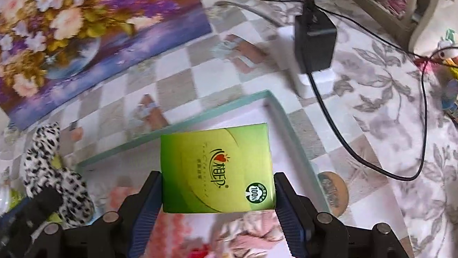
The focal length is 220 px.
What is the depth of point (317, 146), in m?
0.226
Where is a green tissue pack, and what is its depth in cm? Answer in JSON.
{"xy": [216, 169], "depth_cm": 11.0}
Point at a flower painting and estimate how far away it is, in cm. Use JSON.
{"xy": [71, 5], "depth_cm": 28.1}
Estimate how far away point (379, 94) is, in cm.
23.1
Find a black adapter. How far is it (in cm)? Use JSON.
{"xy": [314, 43], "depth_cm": 19.8}
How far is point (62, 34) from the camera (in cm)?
31.2
